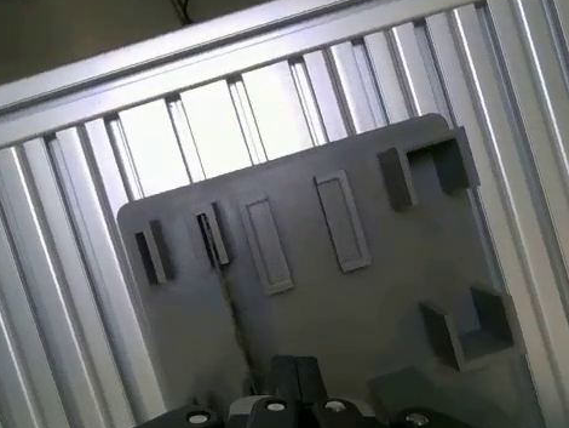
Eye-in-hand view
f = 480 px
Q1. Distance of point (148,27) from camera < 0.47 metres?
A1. No.

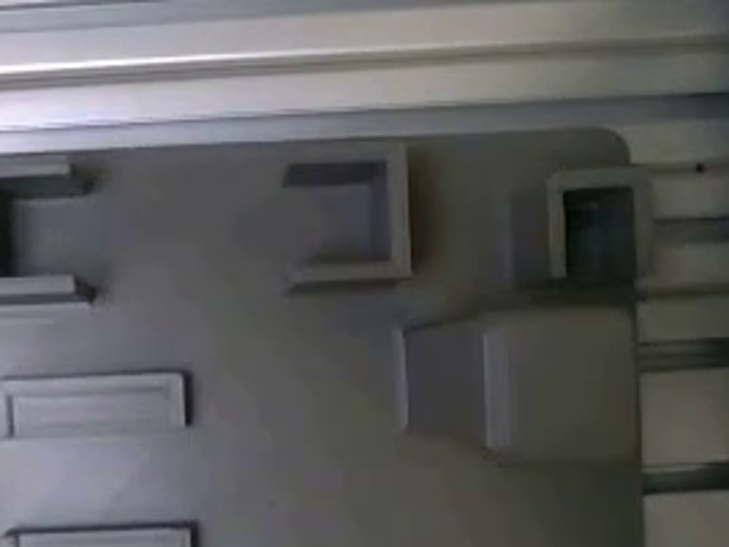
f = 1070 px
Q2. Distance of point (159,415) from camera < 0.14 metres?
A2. No.

